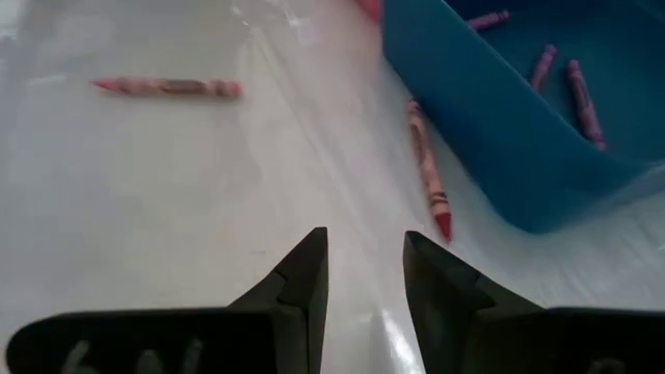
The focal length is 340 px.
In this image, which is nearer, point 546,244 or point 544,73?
point 546,244

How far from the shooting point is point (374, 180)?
0.625ft

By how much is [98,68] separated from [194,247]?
6.36 inches

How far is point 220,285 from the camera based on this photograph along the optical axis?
161mm

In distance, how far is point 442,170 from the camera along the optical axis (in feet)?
0.628

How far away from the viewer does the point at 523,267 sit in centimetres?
16.3

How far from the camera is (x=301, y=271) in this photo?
74 mm

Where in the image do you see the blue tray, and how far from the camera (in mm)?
(499, 124), 148 mm

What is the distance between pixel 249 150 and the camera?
200 mm

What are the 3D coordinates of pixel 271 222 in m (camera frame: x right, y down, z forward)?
(-0.033, 0.018, 0.177)

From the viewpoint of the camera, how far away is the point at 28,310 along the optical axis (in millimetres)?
152

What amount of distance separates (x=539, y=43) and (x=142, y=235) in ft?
0.973

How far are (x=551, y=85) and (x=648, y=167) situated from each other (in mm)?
139

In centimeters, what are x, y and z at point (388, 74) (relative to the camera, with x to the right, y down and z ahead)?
(3.7, -7.9, 23.4)

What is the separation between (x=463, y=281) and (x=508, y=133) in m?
0.099

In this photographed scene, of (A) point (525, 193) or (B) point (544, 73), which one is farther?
(B) point (544, 73)

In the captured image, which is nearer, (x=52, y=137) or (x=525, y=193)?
(x=525, y=193)

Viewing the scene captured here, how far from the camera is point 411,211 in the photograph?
0.180 metres
